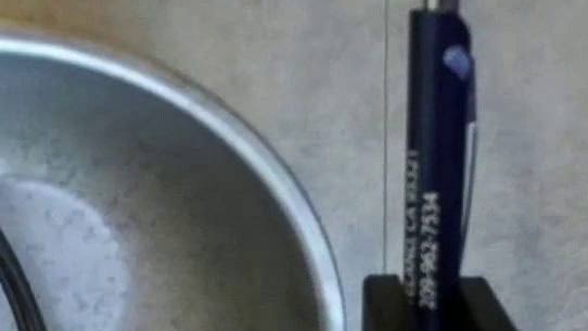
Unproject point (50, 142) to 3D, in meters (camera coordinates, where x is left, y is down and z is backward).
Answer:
(0.082, -0.007, -0.269)

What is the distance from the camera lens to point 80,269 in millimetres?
292

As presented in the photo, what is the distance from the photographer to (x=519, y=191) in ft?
1.14

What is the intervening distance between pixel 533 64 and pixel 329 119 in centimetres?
9.2

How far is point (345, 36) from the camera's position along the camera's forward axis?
0.31 metres

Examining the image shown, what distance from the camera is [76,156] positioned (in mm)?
274

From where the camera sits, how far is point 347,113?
314 mm

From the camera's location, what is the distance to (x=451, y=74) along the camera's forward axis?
5.68 inches

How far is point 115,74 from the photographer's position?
20.7cm

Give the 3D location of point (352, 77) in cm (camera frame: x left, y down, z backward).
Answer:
(-2.2, -3.3, -31.1)

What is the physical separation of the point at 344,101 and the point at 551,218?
117 millimetres

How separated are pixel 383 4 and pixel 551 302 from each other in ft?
0.53

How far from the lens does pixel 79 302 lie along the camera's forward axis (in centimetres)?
29.5

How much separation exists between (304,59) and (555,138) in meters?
0.12

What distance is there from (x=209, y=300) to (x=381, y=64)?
0.11 metres

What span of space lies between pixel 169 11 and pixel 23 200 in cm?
8.4

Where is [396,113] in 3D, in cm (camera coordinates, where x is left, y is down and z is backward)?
(-4.1, -2.0, -32.1)

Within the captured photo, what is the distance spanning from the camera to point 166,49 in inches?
11.24
